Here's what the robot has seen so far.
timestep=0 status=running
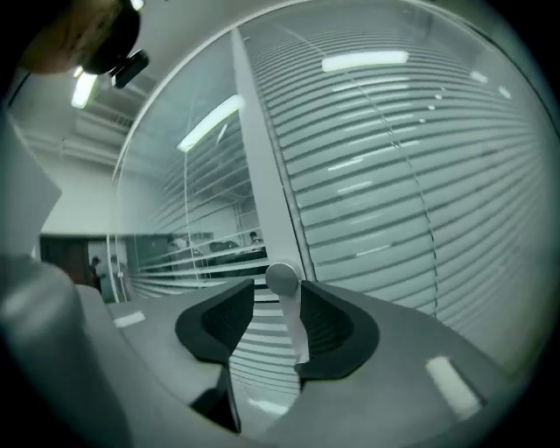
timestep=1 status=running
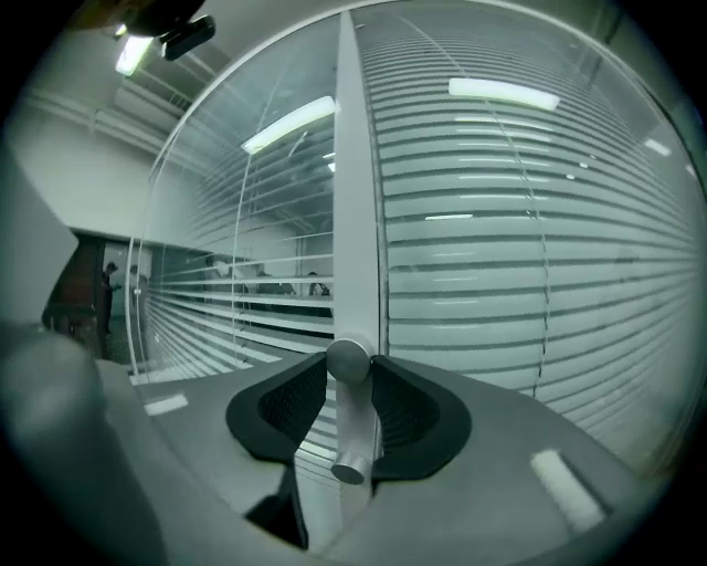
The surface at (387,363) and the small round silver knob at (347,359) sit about 1.1 inches from each other.
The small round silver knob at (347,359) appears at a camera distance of 3.9 inches.
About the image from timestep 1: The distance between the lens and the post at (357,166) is 4.5 inches.
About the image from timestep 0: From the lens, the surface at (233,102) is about 8.2 inches away.
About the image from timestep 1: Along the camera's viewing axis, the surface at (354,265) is 4.4 inches out.
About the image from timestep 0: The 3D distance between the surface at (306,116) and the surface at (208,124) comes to 8.6 inches.
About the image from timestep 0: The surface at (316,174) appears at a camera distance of 6.0 inches.
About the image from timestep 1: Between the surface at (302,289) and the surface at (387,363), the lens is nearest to the surface at (387,363).
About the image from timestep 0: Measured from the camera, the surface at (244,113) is 6.2 inches away.
